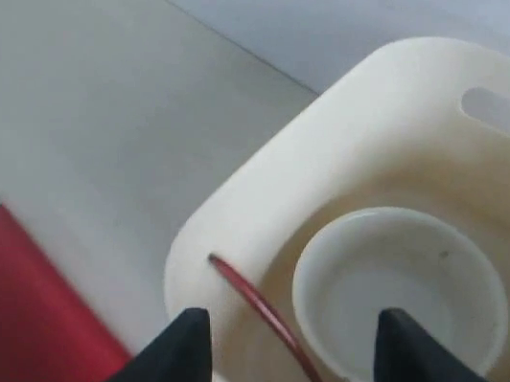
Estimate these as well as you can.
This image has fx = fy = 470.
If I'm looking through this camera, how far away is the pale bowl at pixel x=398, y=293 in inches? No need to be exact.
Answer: 13
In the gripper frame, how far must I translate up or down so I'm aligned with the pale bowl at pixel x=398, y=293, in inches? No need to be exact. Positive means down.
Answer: 4
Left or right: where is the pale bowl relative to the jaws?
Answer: right
